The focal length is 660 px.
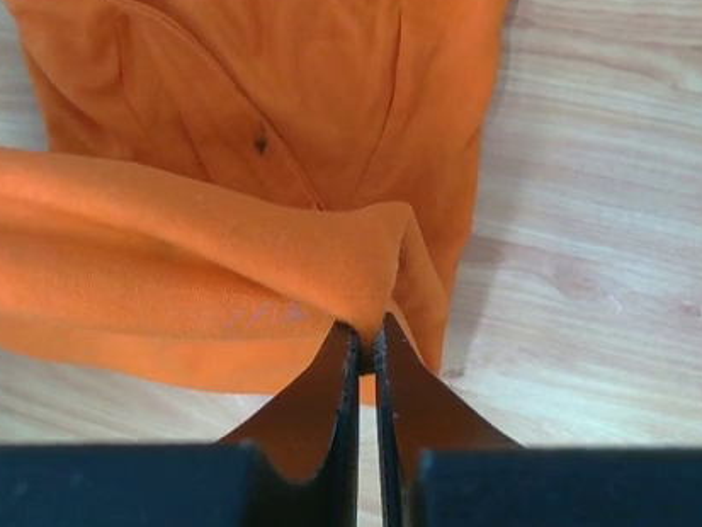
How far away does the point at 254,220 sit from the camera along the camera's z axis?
15.0cm

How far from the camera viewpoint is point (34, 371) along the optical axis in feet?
1.180

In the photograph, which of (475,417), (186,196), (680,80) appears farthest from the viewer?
(680,80)

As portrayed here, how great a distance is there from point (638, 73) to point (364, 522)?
0.233m

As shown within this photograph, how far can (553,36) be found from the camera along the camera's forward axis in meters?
0.265

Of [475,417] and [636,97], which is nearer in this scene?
[475,417]

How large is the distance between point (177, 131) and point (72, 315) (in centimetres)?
15.5

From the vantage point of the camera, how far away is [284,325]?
155 mm

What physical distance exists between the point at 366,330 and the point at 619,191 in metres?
0.182

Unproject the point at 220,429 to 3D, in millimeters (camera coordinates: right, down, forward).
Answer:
(-66, 84, 341)

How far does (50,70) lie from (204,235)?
0.193 m

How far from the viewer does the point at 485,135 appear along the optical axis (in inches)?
11.00

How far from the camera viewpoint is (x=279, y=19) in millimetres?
273

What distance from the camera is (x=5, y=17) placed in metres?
0.320

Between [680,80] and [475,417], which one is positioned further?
[680,80]

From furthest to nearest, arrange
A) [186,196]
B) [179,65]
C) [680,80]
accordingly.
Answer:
[179,65] → [680,80] → [186,196]

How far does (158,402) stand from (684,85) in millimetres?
288

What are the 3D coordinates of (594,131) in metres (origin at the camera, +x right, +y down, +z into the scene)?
(0.101, -0.055, 0.269)

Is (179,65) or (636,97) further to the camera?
(179,65)

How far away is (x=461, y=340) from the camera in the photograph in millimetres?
301

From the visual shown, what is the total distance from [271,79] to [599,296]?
6.67 inches

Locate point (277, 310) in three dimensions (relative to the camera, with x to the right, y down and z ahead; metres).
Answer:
(-0.017, 0.011, 0.153)

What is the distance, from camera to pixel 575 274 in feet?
0.929
